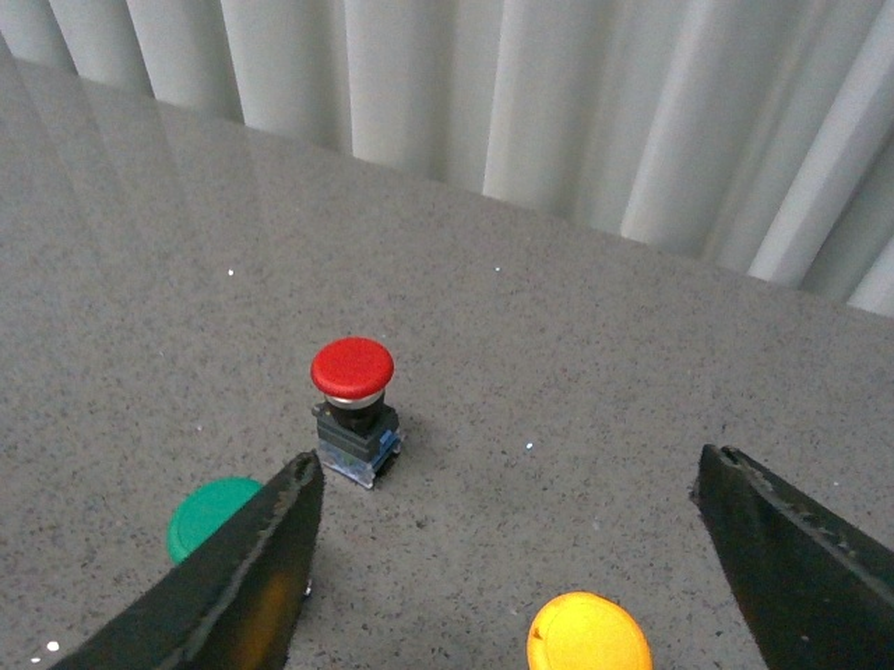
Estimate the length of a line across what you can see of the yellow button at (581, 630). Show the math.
Actual span ~ 3.6 cm
Edges: (530, 630), (641, 630)
Apparent span = 641 - 530 = 111 px
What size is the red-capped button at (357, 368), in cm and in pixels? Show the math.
Actual span ~ 3.8 cm
Edges: (310, 368), (393, 368)
Apparent span = 393 - 310 = 83 px
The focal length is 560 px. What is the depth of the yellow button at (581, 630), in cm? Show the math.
Distance = focal length * actual span / apparent span = 560 * 3.6 / 111 = 18.2 cm
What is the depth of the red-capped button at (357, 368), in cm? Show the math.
Distance = focal length * actual span / apparent span = 560 * 3.8 / 83 = 25.6 cm
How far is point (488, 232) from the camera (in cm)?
50.5
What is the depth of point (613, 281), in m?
0.457
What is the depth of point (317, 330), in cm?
39.1
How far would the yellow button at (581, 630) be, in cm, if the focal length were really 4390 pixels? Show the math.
Distance = focal length * actual span / apparent span = 4390 * 3.6 / 111 = 142.4 cm
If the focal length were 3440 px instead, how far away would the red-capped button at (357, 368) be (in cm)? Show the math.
Distance = focal length * actual span / apparent span = 3440 * 3.8 / 83 = 157.5 cm
